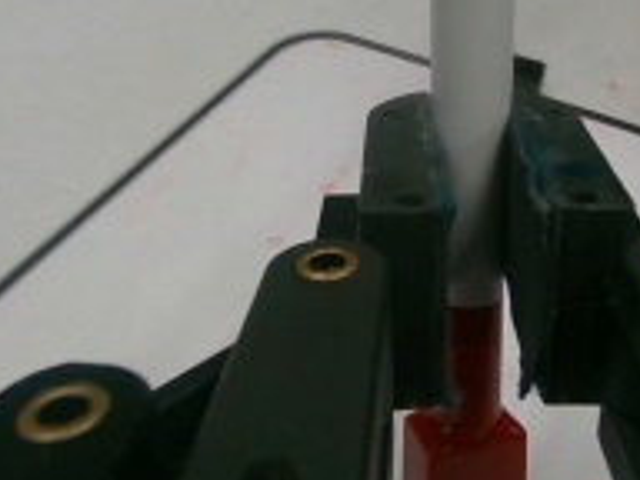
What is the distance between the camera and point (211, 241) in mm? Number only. 179
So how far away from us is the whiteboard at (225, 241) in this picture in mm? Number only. 179
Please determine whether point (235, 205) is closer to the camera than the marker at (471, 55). No.
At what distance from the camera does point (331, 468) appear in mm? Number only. 52
